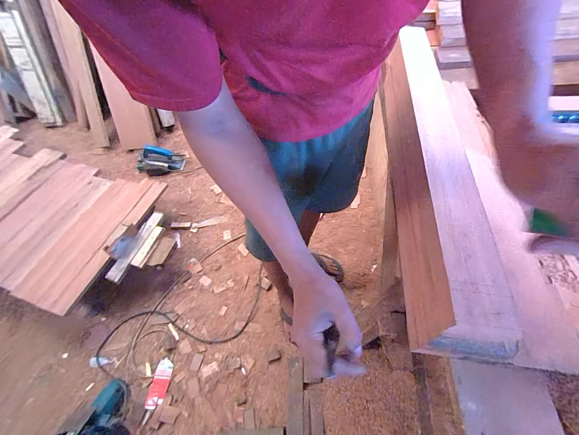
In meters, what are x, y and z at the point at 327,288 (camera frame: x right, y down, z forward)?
(0.047, 0.087, 0.324)

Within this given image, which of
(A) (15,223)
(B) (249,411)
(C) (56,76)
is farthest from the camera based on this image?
(C) (56,76)

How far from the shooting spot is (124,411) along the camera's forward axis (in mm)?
934

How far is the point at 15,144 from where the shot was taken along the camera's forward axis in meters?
1.593

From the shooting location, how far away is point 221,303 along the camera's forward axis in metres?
1.162

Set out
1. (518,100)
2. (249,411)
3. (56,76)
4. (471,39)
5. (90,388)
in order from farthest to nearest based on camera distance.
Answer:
(56,76), (90,388), (249,411), (471,39), (518,100)

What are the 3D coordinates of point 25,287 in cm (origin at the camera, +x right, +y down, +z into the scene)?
(-101.2, 26.9, 101.3)

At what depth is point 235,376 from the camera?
3.269 feet

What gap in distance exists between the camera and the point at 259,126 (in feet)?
1.423

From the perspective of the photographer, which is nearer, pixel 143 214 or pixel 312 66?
pixel 312 66

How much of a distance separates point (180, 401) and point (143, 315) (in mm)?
395

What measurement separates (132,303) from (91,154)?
4.049 ft

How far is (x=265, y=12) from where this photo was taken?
22.7 cm

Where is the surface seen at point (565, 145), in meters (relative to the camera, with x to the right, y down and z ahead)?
(0.202, -0.053, 0.190)

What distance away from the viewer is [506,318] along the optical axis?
10.59 inches

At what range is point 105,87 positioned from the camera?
1.698 m

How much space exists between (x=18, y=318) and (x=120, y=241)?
2.434 feet

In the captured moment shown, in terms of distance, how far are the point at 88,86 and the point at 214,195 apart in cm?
123.7

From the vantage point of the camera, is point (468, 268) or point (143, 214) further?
point (143, 214)

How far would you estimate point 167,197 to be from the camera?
1529 mm

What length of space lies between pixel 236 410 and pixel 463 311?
3.140 ft

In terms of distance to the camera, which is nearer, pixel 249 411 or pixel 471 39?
pixel 471 39
